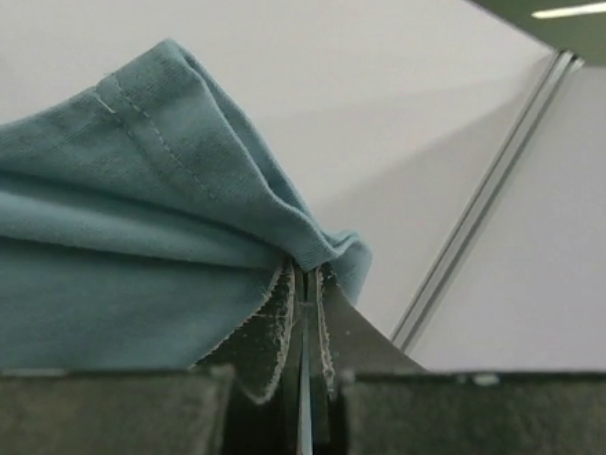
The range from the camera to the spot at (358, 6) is 70.6 cm.
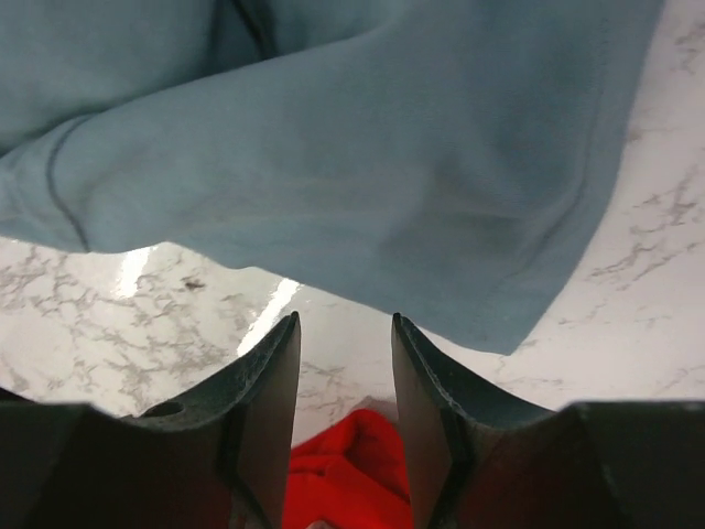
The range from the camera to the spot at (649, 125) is 14.0 cm.
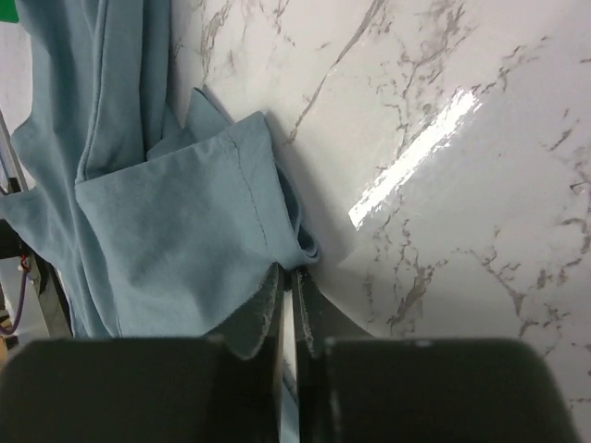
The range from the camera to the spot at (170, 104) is 20.5 cm.
